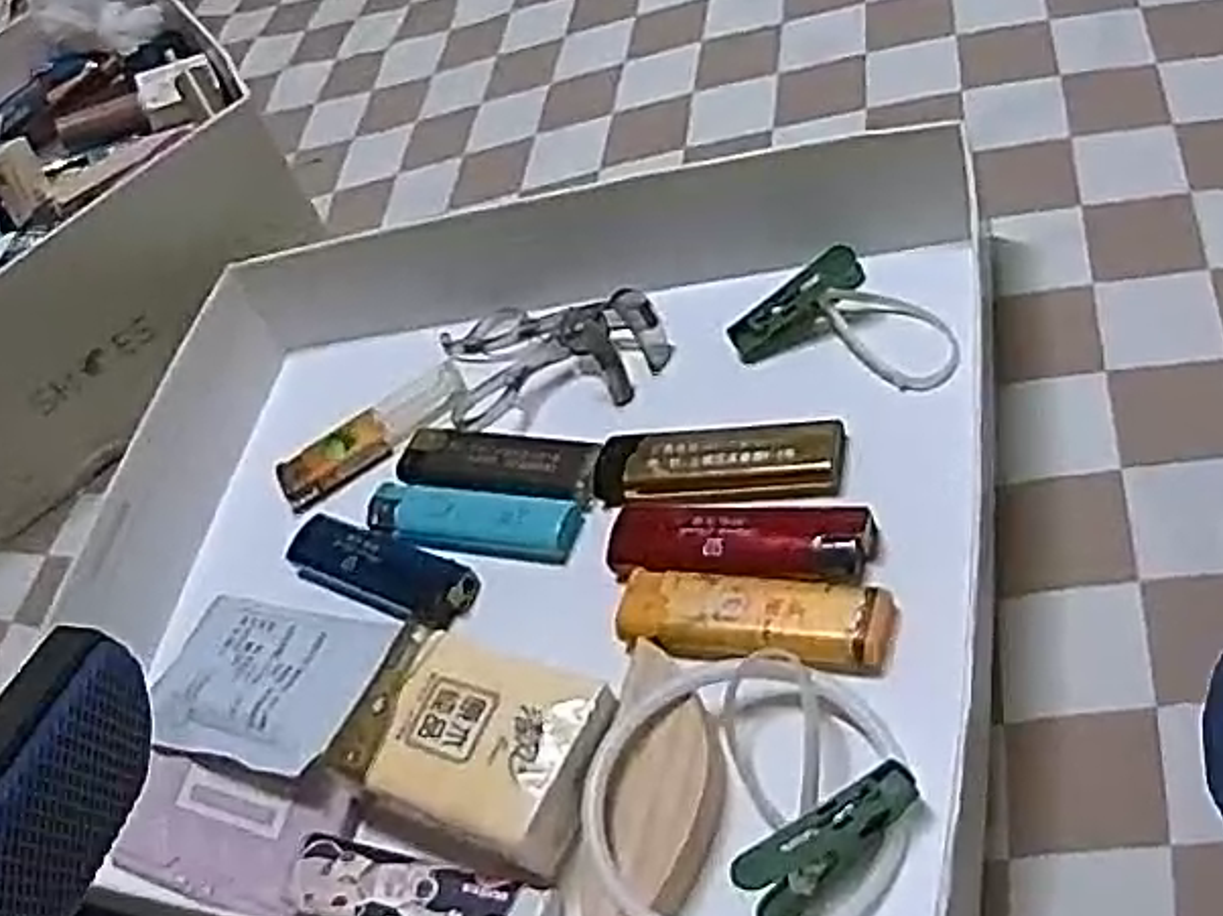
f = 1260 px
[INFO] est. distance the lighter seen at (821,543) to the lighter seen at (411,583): 13.6 centimeters.
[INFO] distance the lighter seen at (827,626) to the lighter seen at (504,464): 13.6 centimeters.
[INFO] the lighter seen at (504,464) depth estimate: 41.3 centimeters.
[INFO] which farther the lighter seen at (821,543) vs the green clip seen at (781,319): The green clip.
